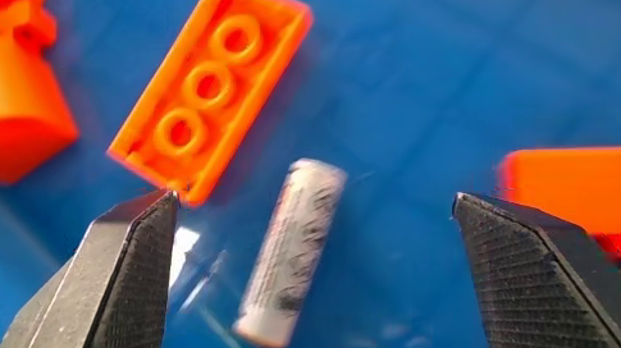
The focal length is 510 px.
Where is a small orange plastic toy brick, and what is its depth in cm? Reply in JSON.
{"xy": [181, 134], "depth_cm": 14.9}
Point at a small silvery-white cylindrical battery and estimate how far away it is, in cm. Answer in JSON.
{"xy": [313, 188], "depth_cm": 13.5}
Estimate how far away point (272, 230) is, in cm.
13.5
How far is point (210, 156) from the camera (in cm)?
14.4
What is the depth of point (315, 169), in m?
0.136
